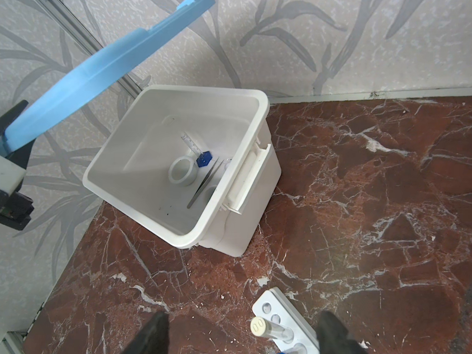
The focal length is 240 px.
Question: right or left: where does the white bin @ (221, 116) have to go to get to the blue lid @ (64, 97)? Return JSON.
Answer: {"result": "left"}

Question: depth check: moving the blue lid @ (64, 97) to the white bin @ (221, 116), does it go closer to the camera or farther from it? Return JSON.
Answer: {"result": "farther"}

